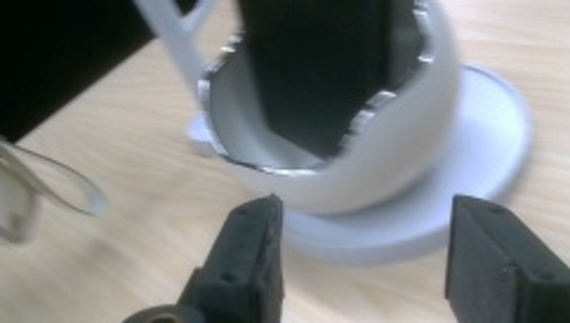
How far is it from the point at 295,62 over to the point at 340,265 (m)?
0.106 m
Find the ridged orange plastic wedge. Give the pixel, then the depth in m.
Ridged orange plastic wedge not visible
